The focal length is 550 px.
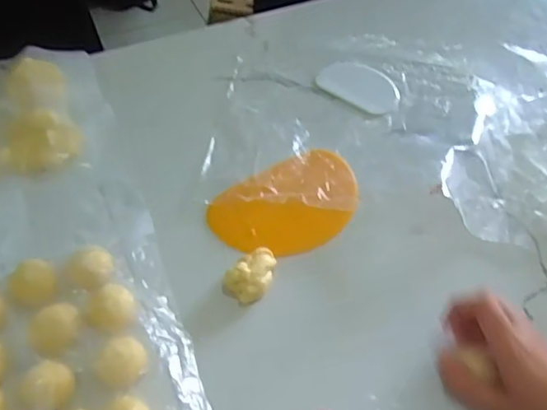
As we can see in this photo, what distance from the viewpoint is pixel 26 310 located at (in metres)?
0.434

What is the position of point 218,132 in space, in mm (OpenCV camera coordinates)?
(-57, -76, 579)

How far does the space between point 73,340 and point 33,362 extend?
3.1 cm

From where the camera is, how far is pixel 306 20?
2.397ft

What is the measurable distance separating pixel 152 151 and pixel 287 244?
172mm

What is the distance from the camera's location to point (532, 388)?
38.0cm

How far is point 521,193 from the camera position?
53.4 centimetres

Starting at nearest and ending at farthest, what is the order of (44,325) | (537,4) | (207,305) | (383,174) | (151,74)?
1. (44,325)
2. (207,305)
3. (383,174)
4. (151,74)
5. (537,4)

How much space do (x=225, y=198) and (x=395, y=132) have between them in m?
0.200

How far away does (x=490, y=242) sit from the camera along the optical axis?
19.74 inches

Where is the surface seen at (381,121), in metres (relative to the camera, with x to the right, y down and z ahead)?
(0.118, -0.091, 0.599)

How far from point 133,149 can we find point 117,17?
1537mm

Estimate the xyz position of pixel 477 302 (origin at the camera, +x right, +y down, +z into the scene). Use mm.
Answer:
(151, 72, 406)

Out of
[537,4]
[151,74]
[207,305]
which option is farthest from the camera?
[537,4]

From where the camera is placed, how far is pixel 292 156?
1.838 feet

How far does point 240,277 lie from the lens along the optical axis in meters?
0.457

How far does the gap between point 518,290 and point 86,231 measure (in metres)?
0.387

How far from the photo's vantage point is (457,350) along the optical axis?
0.418 meters

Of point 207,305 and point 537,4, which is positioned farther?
point 537,4

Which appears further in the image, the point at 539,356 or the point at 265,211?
the point at 265,211

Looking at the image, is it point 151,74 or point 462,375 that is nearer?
point 462,375

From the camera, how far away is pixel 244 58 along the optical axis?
0.658 metres

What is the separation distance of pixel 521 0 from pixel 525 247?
430 millimetres
